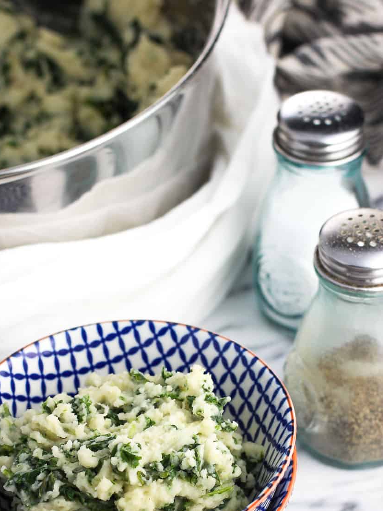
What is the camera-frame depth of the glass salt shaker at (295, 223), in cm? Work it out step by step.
Opposite edges: (332, 92), (294, 330)
True span parallel to the image plane: about 11.1 cm
Span in pixels = sqrt((332 - 294)^2 + (330 - 92)^2) = 241 px
Focal length: about 1300 px
Distance = focal length * true span / span in pixels = 1300 * 11.1 / 241 = 59.9 cm
